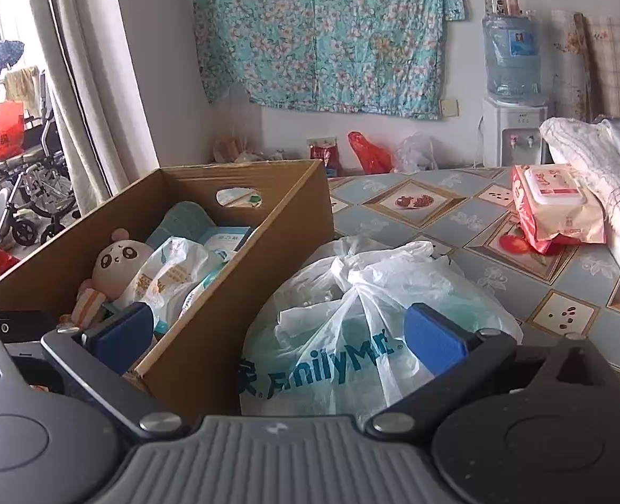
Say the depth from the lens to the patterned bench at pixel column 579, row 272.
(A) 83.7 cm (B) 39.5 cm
B
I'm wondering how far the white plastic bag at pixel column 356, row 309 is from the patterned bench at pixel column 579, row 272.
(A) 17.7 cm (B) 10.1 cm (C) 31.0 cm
C
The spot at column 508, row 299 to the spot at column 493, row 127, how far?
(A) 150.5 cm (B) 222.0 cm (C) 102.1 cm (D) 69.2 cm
A
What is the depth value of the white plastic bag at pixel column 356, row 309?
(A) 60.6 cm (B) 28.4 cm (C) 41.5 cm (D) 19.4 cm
B
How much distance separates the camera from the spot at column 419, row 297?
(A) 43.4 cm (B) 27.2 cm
B
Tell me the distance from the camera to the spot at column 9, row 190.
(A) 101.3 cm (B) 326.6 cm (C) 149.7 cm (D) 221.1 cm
C
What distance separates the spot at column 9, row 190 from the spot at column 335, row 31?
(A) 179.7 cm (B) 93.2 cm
A
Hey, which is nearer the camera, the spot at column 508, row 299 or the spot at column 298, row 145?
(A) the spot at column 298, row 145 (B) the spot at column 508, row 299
B
